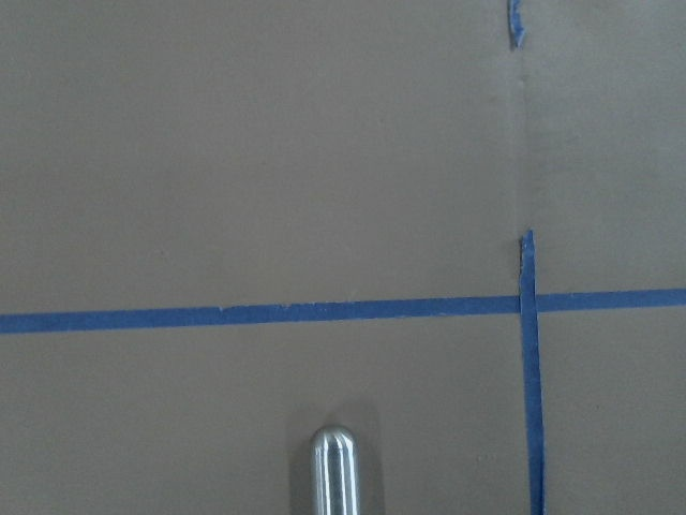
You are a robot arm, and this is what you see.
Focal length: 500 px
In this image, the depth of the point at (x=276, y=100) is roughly 27.1cm.
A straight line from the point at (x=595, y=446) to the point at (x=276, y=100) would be 26.1cm long.
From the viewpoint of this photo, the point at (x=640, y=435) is 28.0cm away.
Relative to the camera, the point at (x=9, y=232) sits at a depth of 25.4cm.
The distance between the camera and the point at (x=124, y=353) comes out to 25.6cm.
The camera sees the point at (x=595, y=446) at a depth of 27.7cm.
